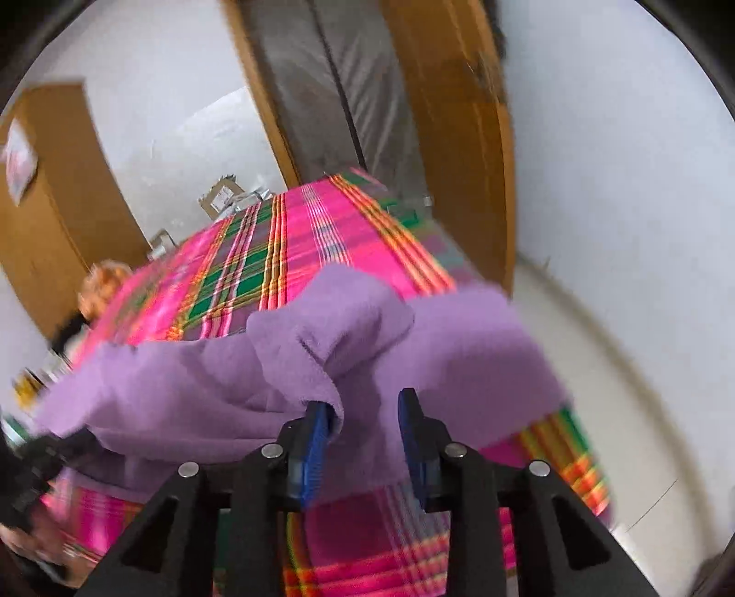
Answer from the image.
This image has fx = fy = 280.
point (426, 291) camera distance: 0.227 m
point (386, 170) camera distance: 1.654 m
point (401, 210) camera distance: 0.368 m
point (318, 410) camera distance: 0.102 m
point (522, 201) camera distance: 1.040 m
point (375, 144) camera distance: 1.526 m
